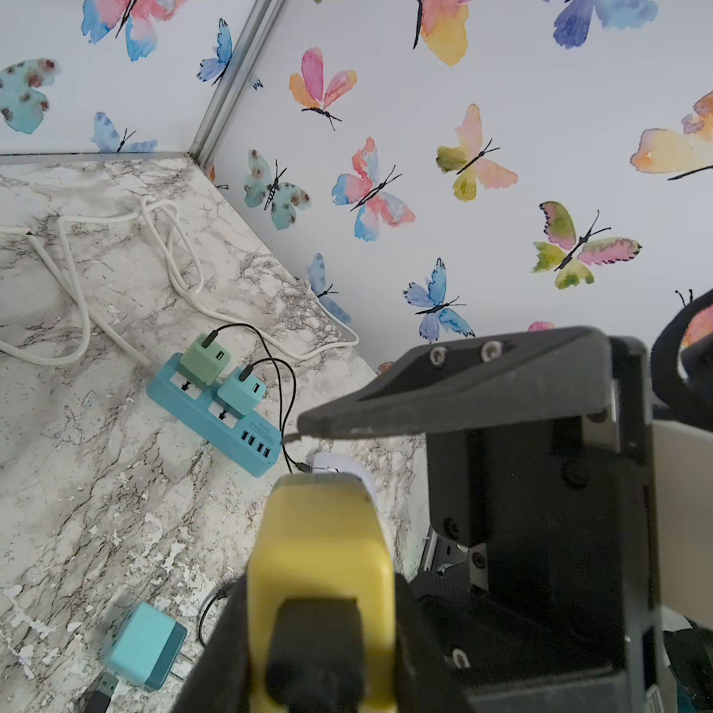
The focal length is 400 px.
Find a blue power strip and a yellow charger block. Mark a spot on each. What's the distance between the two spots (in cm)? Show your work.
Blue power strip: pixel (248, 437), depth ≈ 45.2 cm
Yellow charger block: pixel (319, 555), depth ≈ 7.0 cm
Gap in the image plane ≈ 8.6 cm
Depth gap = 45.2 - 7.0 = 38.2 cm
Total distance = √(gap in the image plane² + depth gap²) = √(8.6² + 38.2²) = 39.2 cm
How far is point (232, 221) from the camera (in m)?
0.713
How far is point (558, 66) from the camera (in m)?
0.534
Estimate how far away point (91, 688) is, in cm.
28.4
